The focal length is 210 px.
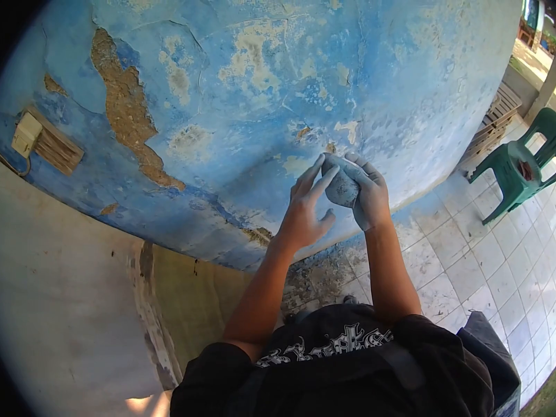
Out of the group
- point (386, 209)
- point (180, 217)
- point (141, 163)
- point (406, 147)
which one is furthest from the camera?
point (406, 147)

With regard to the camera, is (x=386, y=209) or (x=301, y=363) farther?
(x=386, y=209)

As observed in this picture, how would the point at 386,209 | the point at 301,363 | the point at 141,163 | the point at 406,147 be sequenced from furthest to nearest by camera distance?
the point at 406,147, the point at 141,163, the point at 386,209, the point at 301,363

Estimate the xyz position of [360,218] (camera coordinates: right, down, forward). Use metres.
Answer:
(0.154, 0.018, 0.378)

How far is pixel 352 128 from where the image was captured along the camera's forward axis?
0.54m

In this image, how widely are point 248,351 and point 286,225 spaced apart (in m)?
0.24

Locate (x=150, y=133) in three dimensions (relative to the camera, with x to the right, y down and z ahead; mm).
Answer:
(-250, -145, 343)

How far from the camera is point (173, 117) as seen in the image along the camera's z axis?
13.40 inches

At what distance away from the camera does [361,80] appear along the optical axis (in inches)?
15.71

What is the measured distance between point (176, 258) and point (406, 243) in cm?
141.5

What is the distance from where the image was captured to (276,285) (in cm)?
37.7

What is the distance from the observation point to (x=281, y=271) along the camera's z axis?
1.252 feet

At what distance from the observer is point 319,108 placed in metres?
0.45

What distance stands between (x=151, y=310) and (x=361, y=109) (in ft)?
2.71

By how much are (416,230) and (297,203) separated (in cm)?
135.1

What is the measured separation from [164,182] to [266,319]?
380 millimetres

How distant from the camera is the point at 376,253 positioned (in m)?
0.36

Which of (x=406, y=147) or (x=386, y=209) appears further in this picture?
(x=406, y=147)

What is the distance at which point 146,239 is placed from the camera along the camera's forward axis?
0.60 m

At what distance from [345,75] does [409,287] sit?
0.47 meters

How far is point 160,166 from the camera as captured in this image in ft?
1.37

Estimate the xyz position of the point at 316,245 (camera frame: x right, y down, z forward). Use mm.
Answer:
(245, 235, 1324)
